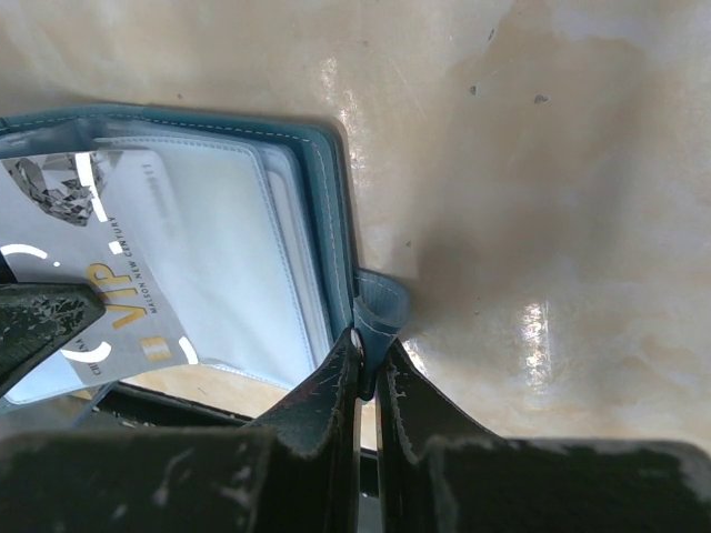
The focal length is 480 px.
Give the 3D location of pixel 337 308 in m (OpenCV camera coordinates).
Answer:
(-0.005, 0.012, 0.144)

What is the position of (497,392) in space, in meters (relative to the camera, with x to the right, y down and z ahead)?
(0.043, 0.038, 0.143)

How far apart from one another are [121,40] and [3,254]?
0.07 meters

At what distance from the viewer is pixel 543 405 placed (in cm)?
13.8

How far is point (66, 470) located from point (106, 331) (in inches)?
6.09

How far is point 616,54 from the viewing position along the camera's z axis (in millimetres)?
78

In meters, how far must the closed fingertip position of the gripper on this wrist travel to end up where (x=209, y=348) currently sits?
0.07

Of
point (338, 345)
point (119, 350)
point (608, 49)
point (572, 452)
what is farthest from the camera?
point (119, 350)

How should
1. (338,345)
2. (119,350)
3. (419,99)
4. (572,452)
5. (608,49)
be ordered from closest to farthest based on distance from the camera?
(572,452) → (608,49) → (419,99) → (338,345) → (119,350)

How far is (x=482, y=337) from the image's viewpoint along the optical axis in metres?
0.13

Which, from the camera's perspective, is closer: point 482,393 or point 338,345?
point 338,345

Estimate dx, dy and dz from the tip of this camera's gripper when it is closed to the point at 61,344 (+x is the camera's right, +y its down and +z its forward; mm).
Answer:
(-98, 3, 8)

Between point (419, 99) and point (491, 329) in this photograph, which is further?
point (491, 329)

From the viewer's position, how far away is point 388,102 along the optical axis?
10.2 centimetres

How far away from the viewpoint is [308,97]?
0.11 m

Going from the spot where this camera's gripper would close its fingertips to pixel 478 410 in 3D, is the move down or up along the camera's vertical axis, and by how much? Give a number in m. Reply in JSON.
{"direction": "down", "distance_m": 0.025}

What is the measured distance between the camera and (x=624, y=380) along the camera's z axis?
0.390 ft

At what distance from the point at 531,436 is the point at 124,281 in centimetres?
14.2

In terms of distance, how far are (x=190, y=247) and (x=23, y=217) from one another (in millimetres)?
46

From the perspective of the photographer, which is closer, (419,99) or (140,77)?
(419,99)

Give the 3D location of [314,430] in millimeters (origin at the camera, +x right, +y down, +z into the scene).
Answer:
(-6, 25, 74)

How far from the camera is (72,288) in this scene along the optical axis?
0.508 feet

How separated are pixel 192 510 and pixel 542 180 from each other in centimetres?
8.9

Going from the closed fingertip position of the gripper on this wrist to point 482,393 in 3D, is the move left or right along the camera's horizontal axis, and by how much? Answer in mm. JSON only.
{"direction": "right", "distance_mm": 35}

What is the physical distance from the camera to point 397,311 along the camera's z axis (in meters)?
0.14

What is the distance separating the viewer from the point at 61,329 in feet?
0.51

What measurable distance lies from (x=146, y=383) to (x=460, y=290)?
0.20 metres
